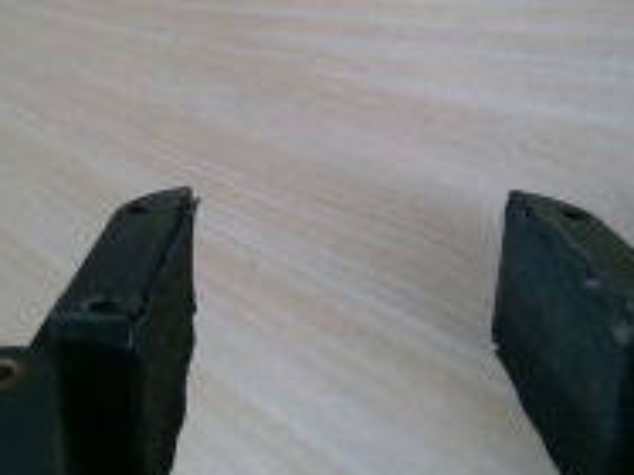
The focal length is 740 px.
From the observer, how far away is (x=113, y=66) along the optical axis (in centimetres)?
24.3

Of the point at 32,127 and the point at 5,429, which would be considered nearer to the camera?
the point at 5,429

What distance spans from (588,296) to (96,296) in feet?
0.165

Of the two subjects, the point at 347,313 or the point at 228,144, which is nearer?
the point at 347,313

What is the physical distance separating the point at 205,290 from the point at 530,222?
0.114 m

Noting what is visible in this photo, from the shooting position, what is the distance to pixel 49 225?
0.236 metres

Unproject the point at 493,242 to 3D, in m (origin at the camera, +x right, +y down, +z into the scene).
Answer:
(0.035, 0.001, 0.153)

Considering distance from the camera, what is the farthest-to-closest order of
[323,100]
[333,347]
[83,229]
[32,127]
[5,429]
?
[32,127] > [83,229] > [323,100] > [333,347] > [5,429]

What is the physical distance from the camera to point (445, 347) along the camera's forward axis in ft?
0.496

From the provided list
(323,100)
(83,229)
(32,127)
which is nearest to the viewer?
(323,100)

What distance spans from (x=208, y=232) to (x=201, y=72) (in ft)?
0.173

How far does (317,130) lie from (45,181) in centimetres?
11.0

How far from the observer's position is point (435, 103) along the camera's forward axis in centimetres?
17.0

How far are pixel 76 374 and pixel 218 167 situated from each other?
135mm

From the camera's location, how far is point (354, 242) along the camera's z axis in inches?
6.70

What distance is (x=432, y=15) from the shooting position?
7.00 inches

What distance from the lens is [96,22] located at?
258 millimetres

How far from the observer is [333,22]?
0.194 meters

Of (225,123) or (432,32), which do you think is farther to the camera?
(225,123)

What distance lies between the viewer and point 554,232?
0.087 m

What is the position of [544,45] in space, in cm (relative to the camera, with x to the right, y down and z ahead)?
(4.9, -4.1, 15.9)

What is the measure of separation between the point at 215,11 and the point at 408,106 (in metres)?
0.082

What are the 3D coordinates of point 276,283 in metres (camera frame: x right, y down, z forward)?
(-0.010, 0.011, 0.179)
